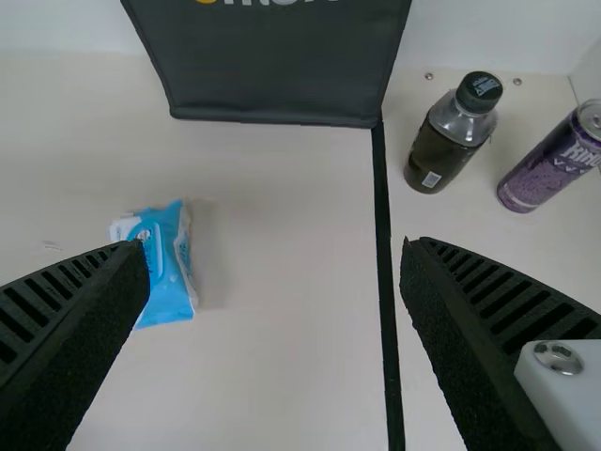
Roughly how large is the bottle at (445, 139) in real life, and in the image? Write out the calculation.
Actual size ≈ 16.4 cm
Edge pixels: (408, 183), (497, 78)
Apparent size = √((497 - 408)² + (183 - 78)²) = 138 px
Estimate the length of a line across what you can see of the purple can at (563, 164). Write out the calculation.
Actual size ≈ 5.4 cm
Edge pixels: (542, 141), (577, 178)
Apparent size = √((577 - 542)² + (178 - 141)²) = 51 px
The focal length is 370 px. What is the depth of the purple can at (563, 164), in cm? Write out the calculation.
Distance from the camera = focal length · actual size / apparent size = 370 · 5.4 / 51 = 39.2 cm
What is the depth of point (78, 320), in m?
0.08
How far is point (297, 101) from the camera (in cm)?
50.0
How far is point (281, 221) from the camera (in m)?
0.47
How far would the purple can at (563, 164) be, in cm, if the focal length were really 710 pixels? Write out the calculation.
Distance from the camera = focal length · actual size / apparent size = 710 · 5.4 / 51 = 75.2 cm
